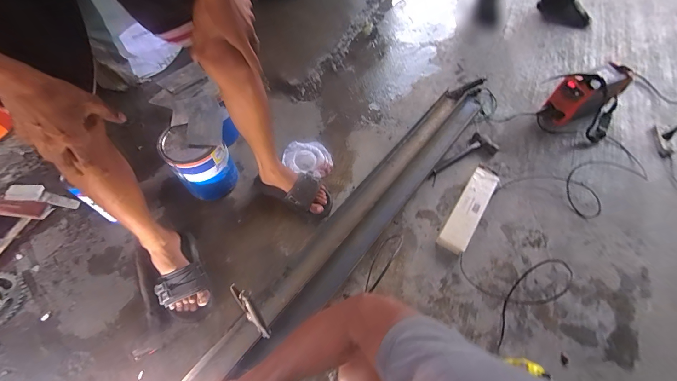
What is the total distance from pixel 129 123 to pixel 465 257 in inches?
47.29

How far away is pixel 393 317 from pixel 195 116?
0.771 metres

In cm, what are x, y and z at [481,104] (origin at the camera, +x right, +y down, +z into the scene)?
(56.0, -33.6, 117.8)

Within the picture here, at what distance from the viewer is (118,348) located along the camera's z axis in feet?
2.400

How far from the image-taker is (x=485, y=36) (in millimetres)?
1394

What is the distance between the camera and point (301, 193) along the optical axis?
92.5 centimetres

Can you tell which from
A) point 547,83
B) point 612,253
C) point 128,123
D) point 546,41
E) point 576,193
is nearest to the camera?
point 612,253

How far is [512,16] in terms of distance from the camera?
1482 millimetres

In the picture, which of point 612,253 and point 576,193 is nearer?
point 612,253

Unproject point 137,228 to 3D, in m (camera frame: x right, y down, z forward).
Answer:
(-0.462, 0.088, 0.691)

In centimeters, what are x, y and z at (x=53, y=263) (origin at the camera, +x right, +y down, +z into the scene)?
(-78.6, 20.2, 83.0)

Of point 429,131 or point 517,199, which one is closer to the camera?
point 517,199

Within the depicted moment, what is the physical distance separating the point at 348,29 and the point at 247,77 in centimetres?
106.1

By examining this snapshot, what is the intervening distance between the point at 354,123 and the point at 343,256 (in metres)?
0.528

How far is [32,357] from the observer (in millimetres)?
719

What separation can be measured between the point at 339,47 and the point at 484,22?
716mm

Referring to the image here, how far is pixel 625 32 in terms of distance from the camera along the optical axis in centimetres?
137.6

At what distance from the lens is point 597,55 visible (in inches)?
51.20

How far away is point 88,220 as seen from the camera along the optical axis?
0.893 m

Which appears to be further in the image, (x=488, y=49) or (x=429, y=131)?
(x=488, y=49)

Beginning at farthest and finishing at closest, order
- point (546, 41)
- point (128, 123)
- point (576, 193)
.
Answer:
point (546, 41), point (128, 123), point (576, 193)

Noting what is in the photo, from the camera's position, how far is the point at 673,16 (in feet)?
4.720

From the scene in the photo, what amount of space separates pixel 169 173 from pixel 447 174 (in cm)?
94.8
